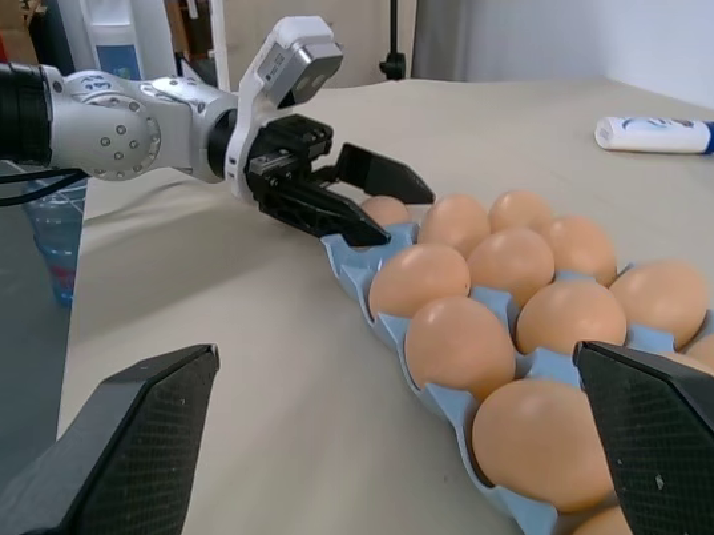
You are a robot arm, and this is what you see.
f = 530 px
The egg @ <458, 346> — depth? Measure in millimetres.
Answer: 207
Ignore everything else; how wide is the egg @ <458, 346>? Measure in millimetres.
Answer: 44
